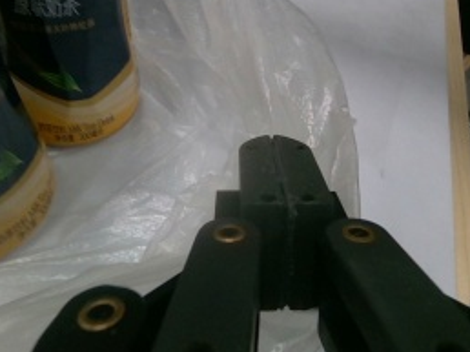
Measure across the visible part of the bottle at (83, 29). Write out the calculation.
Real size ~ 4.1 cm
Edge pixels: (7, 37), (126, 25)
Size in the image = sqrt((126 - 7)**2 + (37 - 25)**2) = 120 px
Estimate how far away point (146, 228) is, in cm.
15.8
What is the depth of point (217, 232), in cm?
7.3
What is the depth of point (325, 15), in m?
0.28
